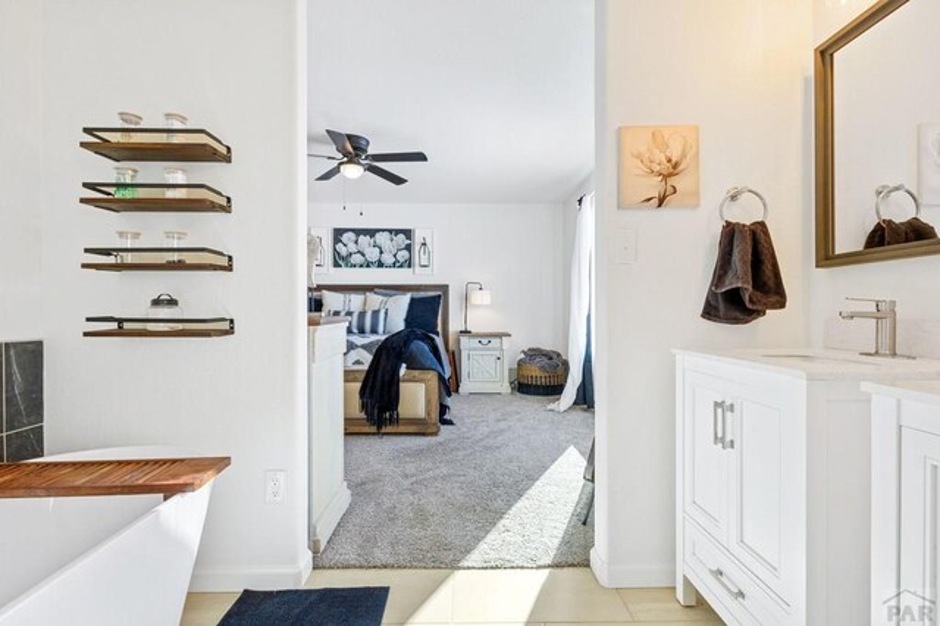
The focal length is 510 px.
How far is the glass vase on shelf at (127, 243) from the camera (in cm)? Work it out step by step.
Edges: (128, 230), (128, 261)
Actual span ≈ 11.3 cm
Apparent span = 261 − 230 = 31 px
Depth = focal length × actual span ÷ apparent span = 510 × 11.3 ÷ 31 = 185.9 cm
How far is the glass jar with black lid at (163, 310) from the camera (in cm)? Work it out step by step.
Edges: (163, 293), (163, 330)
Actual span ≈ 13.4 cm
Apparent span = 330 − 293 = 37 px
Depth = focal length × actual span ÷ apparent span = 510 × 13.4 ÷ 37 = 184.7 cm
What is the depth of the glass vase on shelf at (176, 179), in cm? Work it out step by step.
Edges: (175, 167), (175, 198)
Actual span ≈ 10.9 cm
Apparent span = 198 − 167 = 31 px
Depth = focal length × actual span ÷ apparent span = 510 × 10.9 ÷ 31 = 179.3 cm
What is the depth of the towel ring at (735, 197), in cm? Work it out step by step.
Edges: (718, 206), (768, 206)
Actual span ≈ 18.8 cm
Apparent span = 768 − 718 = 50 px
Depth = focal length × actual span ÷ apparent span = 510 × 18.8 ÷ 50 = 191.8 cm
